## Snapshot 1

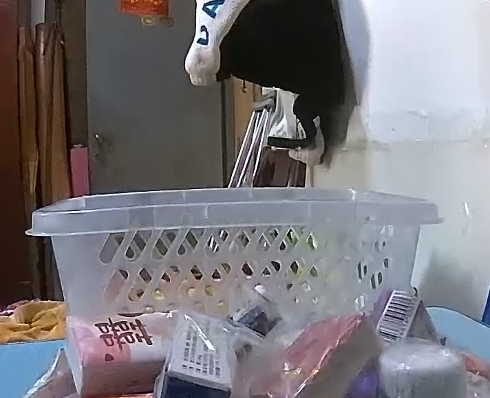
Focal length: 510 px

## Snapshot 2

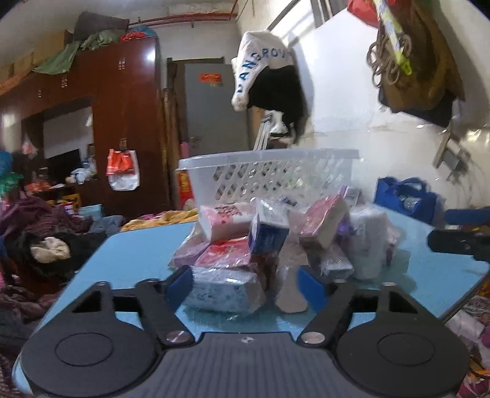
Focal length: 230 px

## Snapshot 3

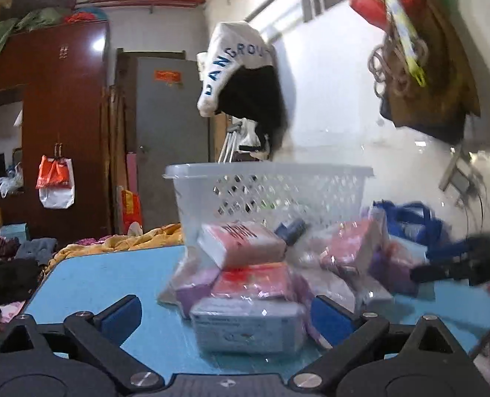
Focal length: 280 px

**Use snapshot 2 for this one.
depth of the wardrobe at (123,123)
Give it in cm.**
201.8

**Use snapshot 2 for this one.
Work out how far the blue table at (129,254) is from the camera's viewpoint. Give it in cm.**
32.1

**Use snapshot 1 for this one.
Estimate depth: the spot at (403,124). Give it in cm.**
121.9

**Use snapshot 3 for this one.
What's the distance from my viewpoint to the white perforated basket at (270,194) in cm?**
30.3

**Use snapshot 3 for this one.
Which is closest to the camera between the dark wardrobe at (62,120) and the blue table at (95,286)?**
blue table

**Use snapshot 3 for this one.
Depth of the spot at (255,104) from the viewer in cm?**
140.8

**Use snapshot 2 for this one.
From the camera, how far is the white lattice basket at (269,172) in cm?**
29.9

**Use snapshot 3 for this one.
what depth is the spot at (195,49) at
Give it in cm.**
274.1

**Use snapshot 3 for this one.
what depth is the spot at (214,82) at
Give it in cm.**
124.8

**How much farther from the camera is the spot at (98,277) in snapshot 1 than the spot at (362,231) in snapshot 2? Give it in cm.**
11.4

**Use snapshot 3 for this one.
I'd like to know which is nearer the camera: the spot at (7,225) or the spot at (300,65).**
spot at (300,65)

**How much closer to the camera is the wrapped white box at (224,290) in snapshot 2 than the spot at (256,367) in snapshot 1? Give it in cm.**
4.7

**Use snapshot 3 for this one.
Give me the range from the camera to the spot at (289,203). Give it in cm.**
31.3

